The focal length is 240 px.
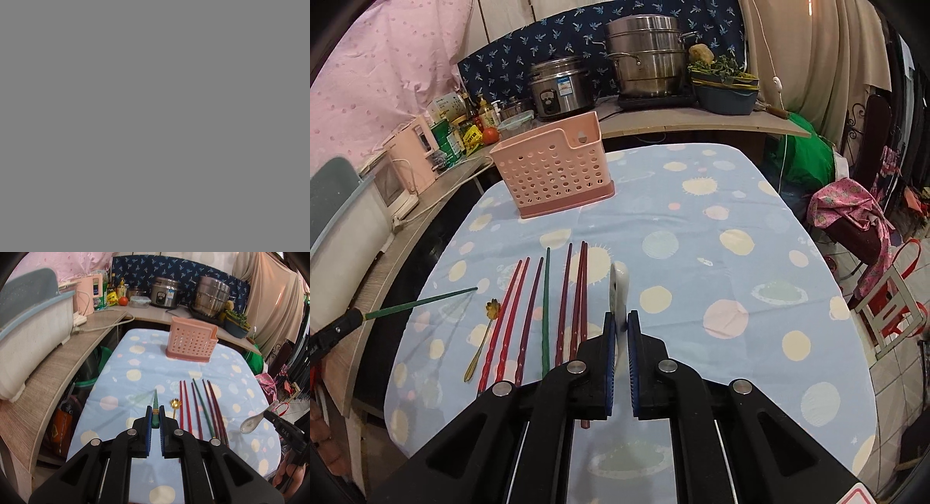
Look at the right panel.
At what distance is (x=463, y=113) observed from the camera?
87.9cm

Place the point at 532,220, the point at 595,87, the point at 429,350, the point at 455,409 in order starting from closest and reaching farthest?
the point at 455,409 < the point at 429,350 < the point at 532,220 < the point at 595,87

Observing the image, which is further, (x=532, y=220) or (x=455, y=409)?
(x=532, y=220)

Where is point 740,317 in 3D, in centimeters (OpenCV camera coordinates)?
(12.3, 5.9, 22.3)

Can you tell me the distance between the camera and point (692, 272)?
272 millimetres

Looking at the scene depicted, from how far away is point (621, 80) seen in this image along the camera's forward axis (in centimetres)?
67.5

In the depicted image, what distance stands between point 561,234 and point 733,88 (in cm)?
65.4

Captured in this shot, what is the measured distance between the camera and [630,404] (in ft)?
0.624

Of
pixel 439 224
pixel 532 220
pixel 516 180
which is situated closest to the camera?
pixel 516 180

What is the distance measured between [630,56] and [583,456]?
3.032 feet

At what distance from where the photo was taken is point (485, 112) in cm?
82.8

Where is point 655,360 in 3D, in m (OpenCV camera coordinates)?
(0.012, 0.035, 0.078)

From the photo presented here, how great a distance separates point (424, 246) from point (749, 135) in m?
1.087

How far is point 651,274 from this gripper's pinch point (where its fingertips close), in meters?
0.157

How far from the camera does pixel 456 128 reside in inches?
30.47

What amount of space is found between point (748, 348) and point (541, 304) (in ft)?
0.786

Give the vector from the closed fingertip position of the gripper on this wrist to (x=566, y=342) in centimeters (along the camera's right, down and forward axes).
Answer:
(-6.1, 5.2, 11.5)

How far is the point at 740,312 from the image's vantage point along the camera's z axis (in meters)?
0.226

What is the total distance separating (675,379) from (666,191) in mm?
366

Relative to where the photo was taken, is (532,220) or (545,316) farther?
(532,220)

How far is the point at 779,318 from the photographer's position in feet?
0.686

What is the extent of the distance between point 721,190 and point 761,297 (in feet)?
0.693

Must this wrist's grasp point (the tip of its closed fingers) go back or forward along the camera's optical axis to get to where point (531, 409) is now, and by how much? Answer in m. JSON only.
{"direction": "back", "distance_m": 0.070}

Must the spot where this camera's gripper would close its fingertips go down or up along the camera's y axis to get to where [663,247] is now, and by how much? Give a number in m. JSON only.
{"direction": "up", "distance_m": 0.053}

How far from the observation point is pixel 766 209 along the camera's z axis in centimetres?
32.3

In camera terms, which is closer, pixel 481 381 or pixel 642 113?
pixel 481 381

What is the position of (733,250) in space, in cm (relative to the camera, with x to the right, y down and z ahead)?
(14.3, -1.3, 28.1)
